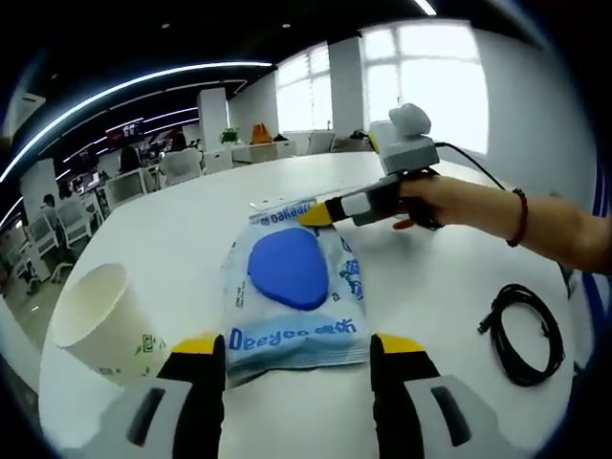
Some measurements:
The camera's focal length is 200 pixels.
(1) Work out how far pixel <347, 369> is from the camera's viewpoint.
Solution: 11.9 cm
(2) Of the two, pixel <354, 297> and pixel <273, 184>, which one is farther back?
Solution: pixel <273, 184>
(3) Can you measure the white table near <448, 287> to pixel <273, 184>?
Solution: 48.3 cm
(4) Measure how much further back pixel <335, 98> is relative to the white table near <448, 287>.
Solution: 239.5 cm
